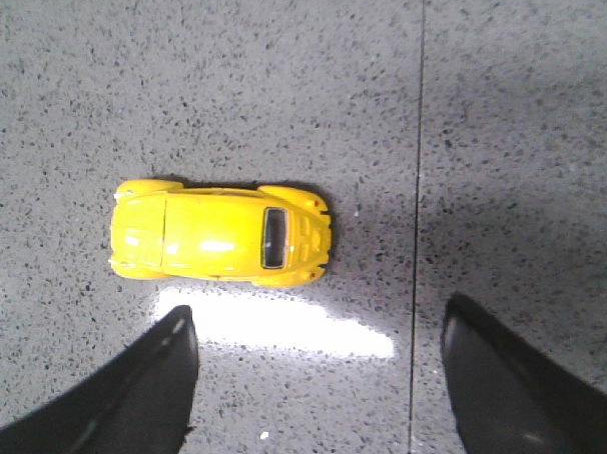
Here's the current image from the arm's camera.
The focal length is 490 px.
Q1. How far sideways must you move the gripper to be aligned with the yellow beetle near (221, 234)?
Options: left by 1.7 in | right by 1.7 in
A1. left by 1.7 in

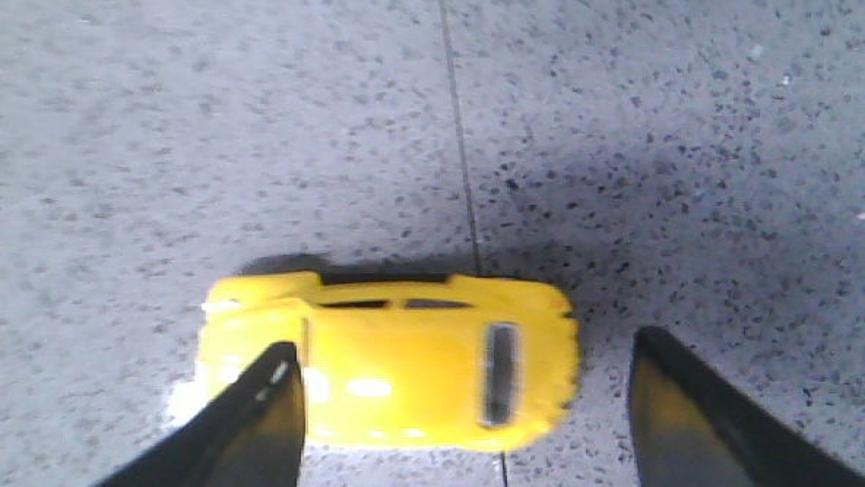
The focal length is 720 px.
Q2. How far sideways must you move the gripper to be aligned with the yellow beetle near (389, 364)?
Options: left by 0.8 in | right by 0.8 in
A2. left by 0.8 in

